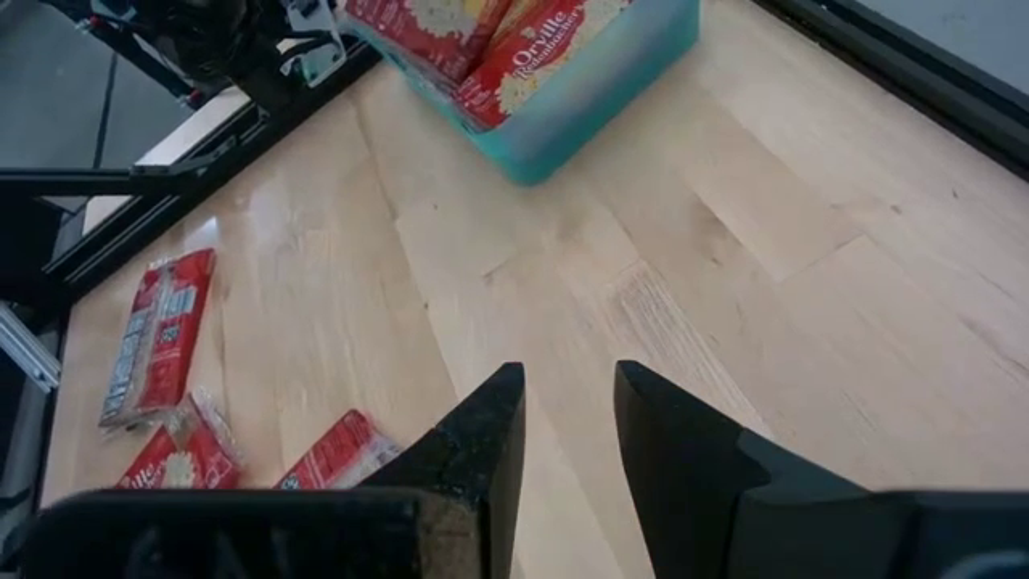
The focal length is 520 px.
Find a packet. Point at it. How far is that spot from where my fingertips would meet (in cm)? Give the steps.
Where the fingertips would meet: at (566, 381), depth ~ 10.9 cm
Packet: at (158, 338), depth ~ 46.9 cm
Ahead = object depth - fingertip depth = 46.9 - 10.9 = 36.0 cm
Right of the fingertips ~ -33.6 cm
Down from the fingertips ~ 2.3 cm
Total distance = sqrt(ahead**2 + right**2 + down**2) = sqrt(36.0**2 + (-33.6)**2 + 2.3**2) = 49.3 cm
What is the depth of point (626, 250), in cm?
31.4
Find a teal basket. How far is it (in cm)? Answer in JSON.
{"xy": [613, 69], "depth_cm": 34.1}
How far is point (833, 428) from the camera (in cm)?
23.1
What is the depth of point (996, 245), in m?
0.23
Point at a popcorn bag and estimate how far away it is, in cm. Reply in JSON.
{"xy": [187, 459], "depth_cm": 38.4}
